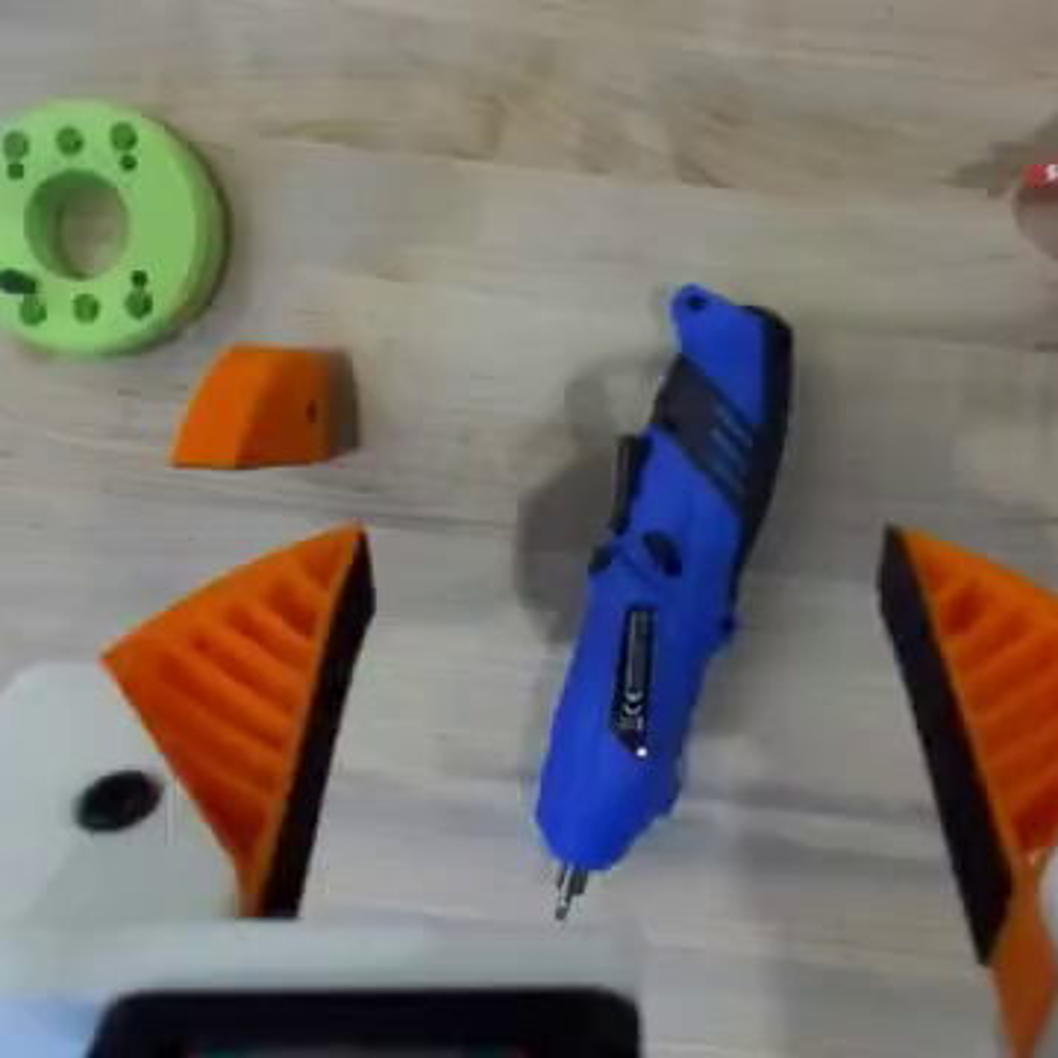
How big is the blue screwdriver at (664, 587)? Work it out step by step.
Physical size ≈ 19.8 cm
Edge pixels: (592, 872), (737, 305)
Size in the image = √((737 - 592)² + (872 - 305)²) = 585 px
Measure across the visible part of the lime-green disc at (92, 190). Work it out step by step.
Physical size ≈ 8.6 cm
Edge pixels: (92, 101), (92, 354)
Size in the image = 354 - 101 = 253 px
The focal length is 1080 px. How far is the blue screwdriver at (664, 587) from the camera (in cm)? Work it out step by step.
Depth = focal length × physical size / size in the image = 1080 × 19.8 / 585 = 36.6 cm
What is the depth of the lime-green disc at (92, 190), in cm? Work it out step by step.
Depth = focal length × physical size / size in the image = 1080 × 8.6 / 253 = 36.7 cm
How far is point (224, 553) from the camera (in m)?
0.400
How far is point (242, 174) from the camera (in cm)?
38.8
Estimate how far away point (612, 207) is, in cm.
38.6
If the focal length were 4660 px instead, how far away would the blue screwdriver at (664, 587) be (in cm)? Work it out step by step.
Depth = focal length × physical size / size in the image = 4660 × 19.8 / 585 = 157.7 cm
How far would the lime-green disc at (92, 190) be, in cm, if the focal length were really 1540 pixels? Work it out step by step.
Depth = focal length × physical size / size in the image = 1540 × 8.6 / 253 = 52.3 cm
